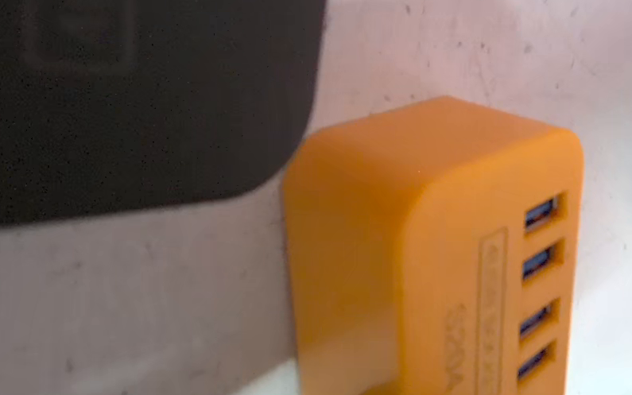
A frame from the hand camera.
1. Need depth of the spot at pixel x=484, y=235 from the camera.
A: 4.1cm
B: 8.9cm
C: 13.2cm
D: 6.1cm
B
2. dist the spot at pixel x=432, y=276 to the spot at pixel x=507, y=87?
A: 6.2cm
B: 4.1cm
A
3. Please give distance of the spot at pixel x=623, y=80 from the spot at pixel x=484, y=235.
A: 10.8cm
B: 6.8cm
A
4. Could you estimate how far the spot at pixel x=623, y=80 is from the camera?
A: 43.8cm
B: 22.3cm
C: 31.2cm
D: 15.9cm
D
